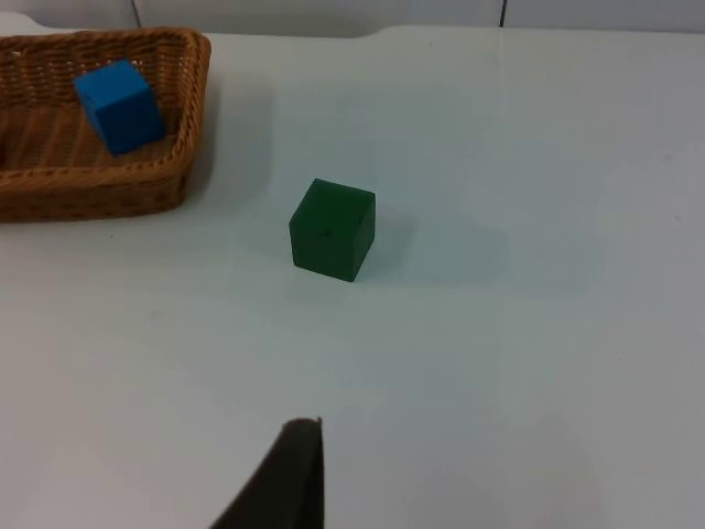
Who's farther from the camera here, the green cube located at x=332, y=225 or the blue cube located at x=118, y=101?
the blue cube

